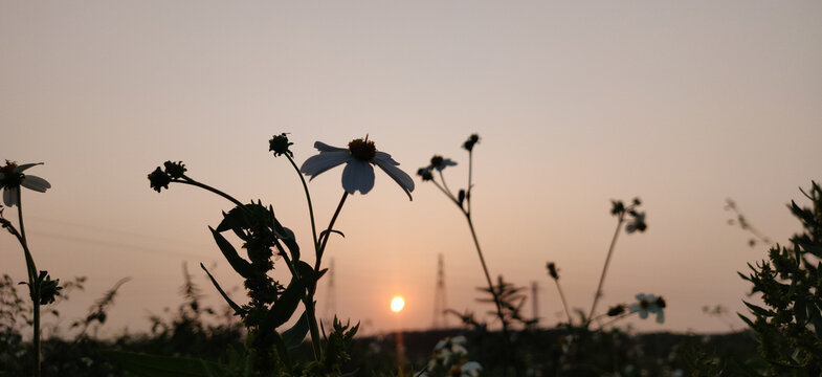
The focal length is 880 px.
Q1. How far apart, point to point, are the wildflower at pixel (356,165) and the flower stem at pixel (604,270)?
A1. Roughly 0.303 metres in a straight line.

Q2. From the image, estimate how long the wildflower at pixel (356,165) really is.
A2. Looks like 0.029 metres.

